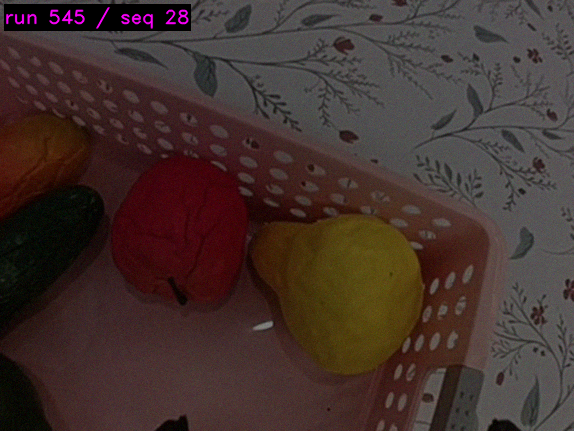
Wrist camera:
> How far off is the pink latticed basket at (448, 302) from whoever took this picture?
7.5 inches
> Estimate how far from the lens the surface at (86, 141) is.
9.2 inches
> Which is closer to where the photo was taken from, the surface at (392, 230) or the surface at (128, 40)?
the surface at (392, 230)
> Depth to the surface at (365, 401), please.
8.9 inches
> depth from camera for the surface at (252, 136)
7.4 inches
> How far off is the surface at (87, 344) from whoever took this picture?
8.6 inches
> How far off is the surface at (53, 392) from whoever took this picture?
8.1 inches
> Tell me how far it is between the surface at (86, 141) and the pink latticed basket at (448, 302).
8.0 inches
